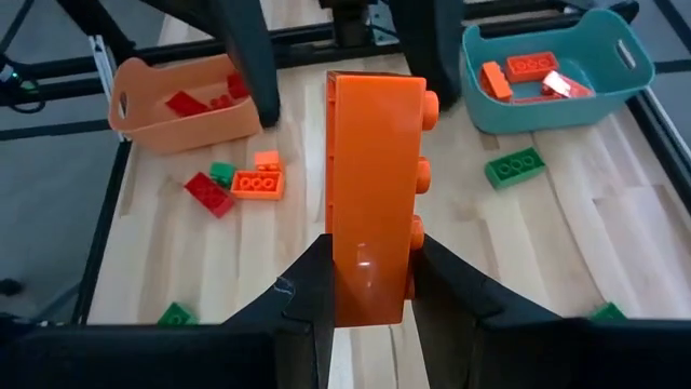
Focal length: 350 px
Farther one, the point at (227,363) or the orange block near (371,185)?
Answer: the orange block near (371,185)
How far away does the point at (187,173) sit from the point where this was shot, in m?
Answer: 0.505 metres
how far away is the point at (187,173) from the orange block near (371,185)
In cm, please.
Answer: 48.3 centimetres
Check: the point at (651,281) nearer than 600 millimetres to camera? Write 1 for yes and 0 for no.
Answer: 1
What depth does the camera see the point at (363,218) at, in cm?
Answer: 8.6 centimetres
